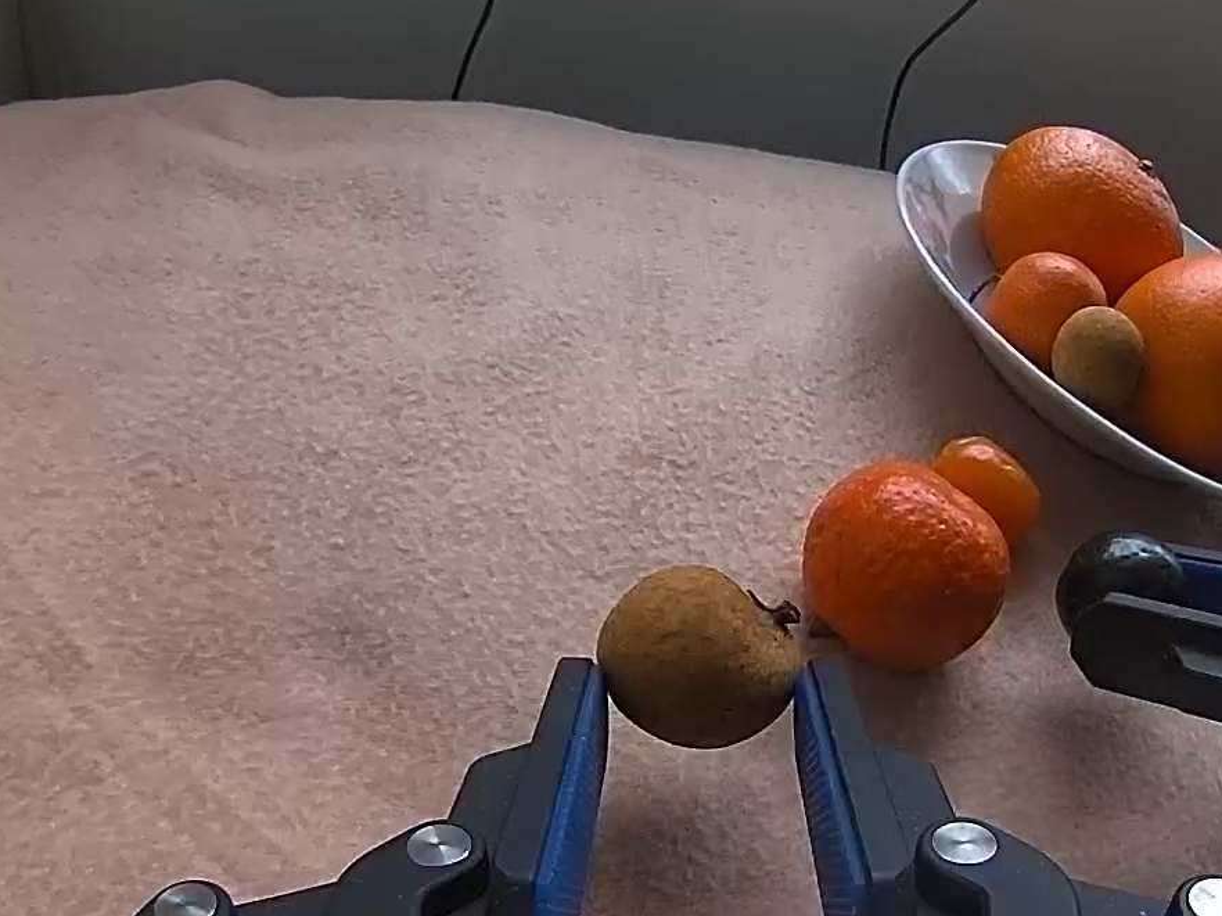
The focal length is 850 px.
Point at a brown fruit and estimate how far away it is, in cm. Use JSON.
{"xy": [690, 653], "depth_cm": 11.3}
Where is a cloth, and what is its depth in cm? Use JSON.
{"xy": [105, 502], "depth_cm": 13.9}
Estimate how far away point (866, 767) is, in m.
0.092
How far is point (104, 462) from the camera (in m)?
0.145
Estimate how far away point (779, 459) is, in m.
0.194
